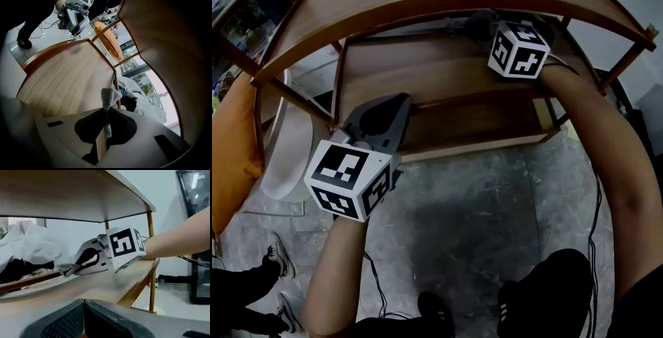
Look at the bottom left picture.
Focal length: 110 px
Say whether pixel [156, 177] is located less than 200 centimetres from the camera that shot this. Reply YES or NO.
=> YES
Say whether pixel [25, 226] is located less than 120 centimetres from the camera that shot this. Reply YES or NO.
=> YES
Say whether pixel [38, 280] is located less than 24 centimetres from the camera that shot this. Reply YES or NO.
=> NO
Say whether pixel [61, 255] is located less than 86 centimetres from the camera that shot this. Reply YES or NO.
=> YES
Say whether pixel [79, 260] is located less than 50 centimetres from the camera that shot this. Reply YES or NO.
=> YES
